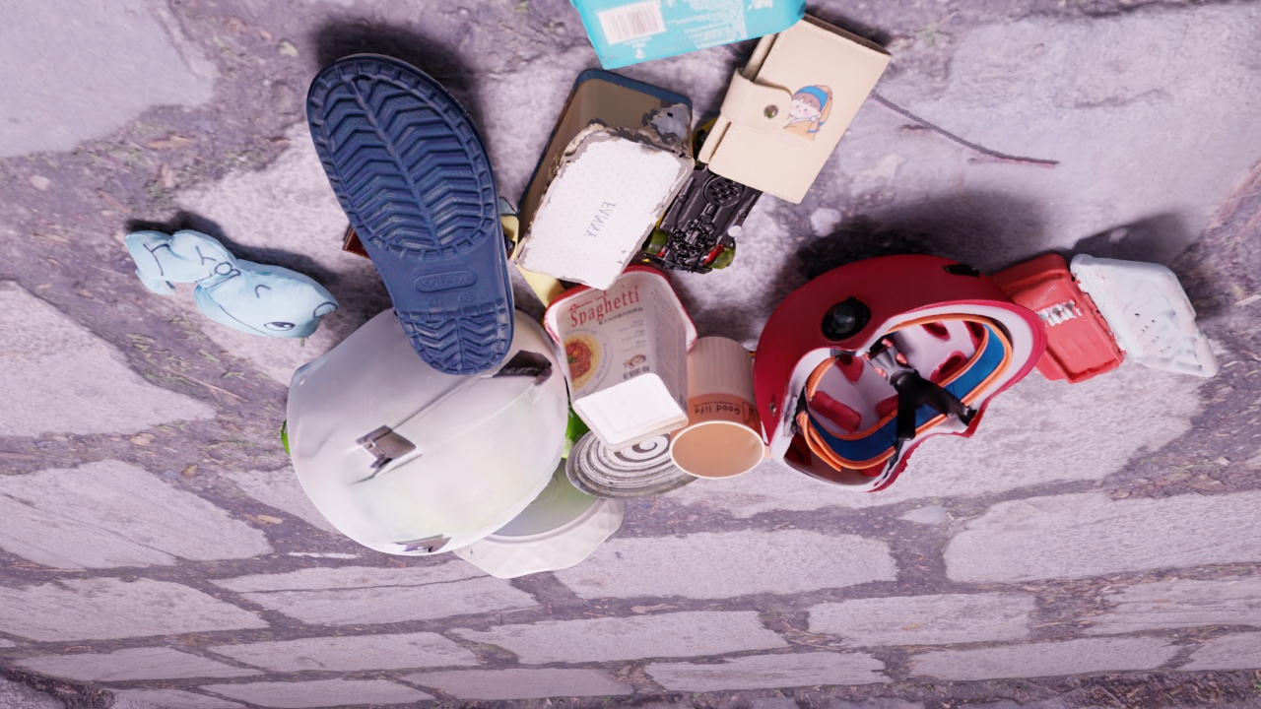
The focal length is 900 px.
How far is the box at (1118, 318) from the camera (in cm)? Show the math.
Edge pixels: (992, 275), (1217, 369)
Actual span ≈ 21.6 cm
Span in pixels = √((1217 - 992)² + (369 - 275)²) = 244 px
Depth = focal length × actual span / span in pixels = 900 × 21.6 / 244 = 79.7 cm
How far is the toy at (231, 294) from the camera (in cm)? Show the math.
Edge pixels: (125, 243), (319, 323)
Actual span ≈ 18.0 cm
Span in pixels = √((319 - 125)² + (323 - 243)²) = 210 px
Depth = focal length × actual span / span in pixels = 900 × 18.0 / 210 = 77.1 cm
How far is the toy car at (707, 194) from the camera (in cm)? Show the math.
Edge pixels: (716, 120), (650, 262)
Actual span ≈ 11.6 cm
Span in pixels = √((716 - 650)² + (262 - 120)²) = 157 px
Depth = focal length × actual span / span in pixels = 900 × 11.6 / 157 = 66.5 cm
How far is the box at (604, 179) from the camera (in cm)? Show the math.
Edge pixels: (653, 85), (561, 282)
Actual span ≈ 15.8 cm
Span in pixels = √((653 - 561)² + (282 - 85)²) = 217 px
Depth = focal length × actual span / span in pixels = 900 × 15.8 / 217 = 65.5 cm
